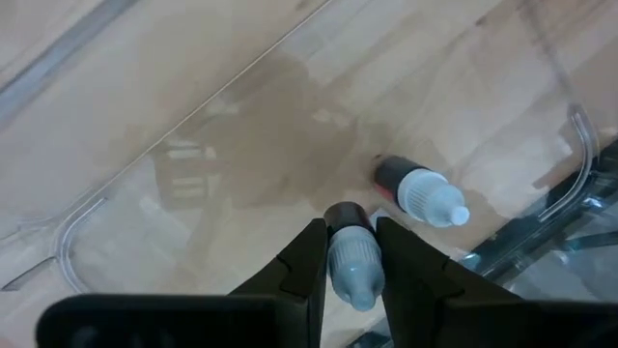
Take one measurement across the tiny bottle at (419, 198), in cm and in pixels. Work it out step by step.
Real size ≈ 1.7 cm
Edges: (412, 216), (432, 171)
Apparent size = √((432 - 412)² + (216 - 171)²) = 49 px
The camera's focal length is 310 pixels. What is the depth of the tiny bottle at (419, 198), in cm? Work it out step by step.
Depth = focal length · real size / apparent size = 310 · 1.7 / 49 = 10.8 cm
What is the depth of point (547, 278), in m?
0.172
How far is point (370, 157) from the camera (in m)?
0.139
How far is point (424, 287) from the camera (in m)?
0.060
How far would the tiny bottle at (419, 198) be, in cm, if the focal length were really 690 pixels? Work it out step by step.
Depth = focal length · real size / apparent size = 690 · 1.7 / 49 = 23.9 cm
